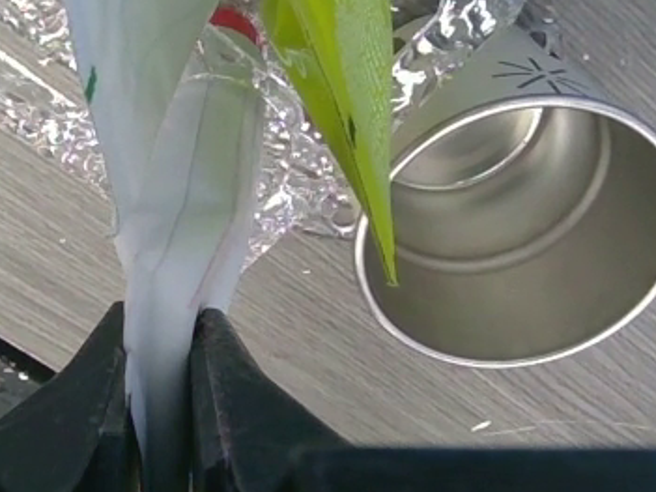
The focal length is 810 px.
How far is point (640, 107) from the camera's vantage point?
286 mm

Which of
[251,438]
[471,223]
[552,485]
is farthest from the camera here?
[471,223]

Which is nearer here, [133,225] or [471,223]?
[133,225]

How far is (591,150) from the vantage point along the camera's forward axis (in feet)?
0.809

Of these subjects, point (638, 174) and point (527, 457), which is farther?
point (638, 174)

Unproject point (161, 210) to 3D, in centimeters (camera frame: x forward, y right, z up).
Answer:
(13.2, -2.8, 0.6)

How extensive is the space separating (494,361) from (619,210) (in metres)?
0.052

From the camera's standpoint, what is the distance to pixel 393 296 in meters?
0.225

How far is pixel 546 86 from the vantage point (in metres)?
0.190

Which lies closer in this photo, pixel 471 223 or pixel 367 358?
pixel 471 223

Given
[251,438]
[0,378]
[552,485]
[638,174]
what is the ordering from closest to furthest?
[552,485] < [251,438] < [638,174] < [0,378]

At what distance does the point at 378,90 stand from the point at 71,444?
0.080 meters

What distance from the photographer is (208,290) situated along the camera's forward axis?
132 millimetres

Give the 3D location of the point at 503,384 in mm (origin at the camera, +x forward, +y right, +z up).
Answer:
(352, 70, -56)

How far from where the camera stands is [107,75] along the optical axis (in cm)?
10.9

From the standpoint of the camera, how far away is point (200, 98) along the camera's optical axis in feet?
0.494

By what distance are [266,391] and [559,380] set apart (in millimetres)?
275

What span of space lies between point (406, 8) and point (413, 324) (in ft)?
0.285

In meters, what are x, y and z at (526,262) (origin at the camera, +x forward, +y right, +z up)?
(0.253, 0.057, -0.005)

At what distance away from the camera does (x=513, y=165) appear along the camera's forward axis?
28.1cm

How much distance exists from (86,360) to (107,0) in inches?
1.94

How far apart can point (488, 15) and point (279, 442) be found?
0.127 metres

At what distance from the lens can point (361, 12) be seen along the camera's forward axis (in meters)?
0.135
